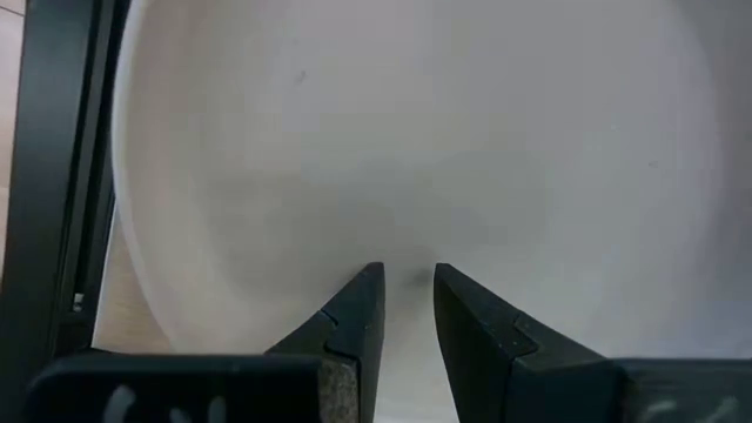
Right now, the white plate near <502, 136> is 0.052 metres from the gripper tips.
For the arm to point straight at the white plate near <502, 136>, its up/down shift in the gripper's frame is 0.038 metres up.
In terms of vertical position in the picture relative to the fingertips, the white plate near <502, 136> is further up.
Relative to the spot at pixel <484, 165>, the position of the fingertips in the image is lower.
